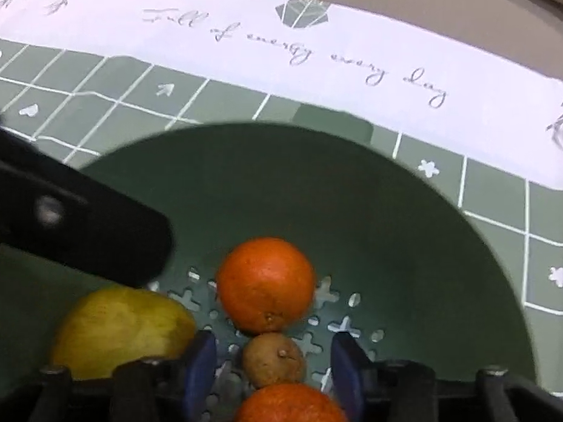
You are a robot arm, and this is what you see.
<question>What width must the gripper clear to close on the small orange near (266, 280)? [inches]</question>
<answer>The small orange near (266, 280) is approximately 1.6 inches in width.</answer>
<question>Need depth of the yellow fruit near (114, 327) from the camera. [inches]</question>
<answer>The yellow fruit near (114, 327) lies at roughly 6.0 inches from the camera.</answer>
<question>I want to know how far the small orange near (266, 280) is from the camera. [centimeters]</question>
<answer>The estimated depth of the small orange near (266, 280) from the camera is 18.2 centimeters.</answer>
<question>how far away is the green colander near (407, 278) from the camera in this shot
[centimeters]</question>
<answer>Relative to the camera, the green colander near (407, 278) sits at a depth of 19.0 centimeters.</answer>
